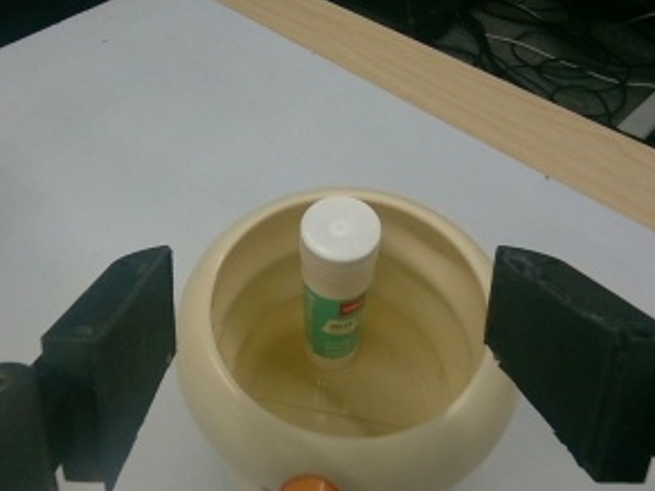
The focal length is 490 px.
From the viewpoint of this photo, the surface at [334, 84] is 364 mm away.
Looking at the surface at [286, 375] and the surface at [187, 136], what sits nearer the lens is the surface at [286, 375].
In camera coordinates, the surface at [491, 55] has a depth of 1516 mm.
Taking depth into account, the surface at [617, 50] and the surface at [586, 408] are 1774 mm apart.
